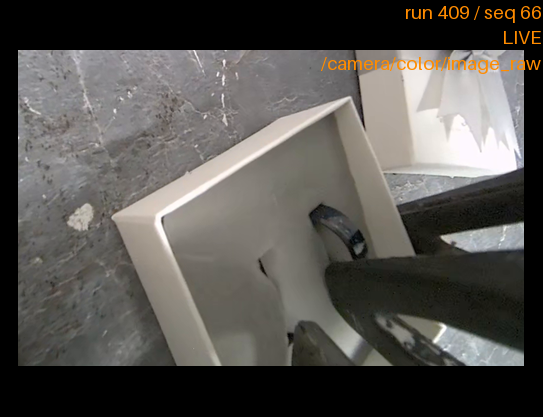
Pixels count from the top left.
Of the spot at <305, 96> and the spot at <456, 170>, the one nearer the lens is the spot at <305, 96>.
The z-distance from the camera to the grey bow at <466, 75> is 0.187 meters.
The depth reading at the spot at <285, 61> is 0.155 meters.
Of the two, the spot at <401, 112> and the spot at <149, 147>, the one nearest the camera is the spot at <149, 147>.
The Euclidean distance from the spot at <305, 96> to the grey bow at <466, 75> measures 0.071 meters.
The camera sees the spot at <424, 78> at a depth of 0.170 meters.
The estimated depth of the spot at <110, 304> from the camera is 0.108 meters.
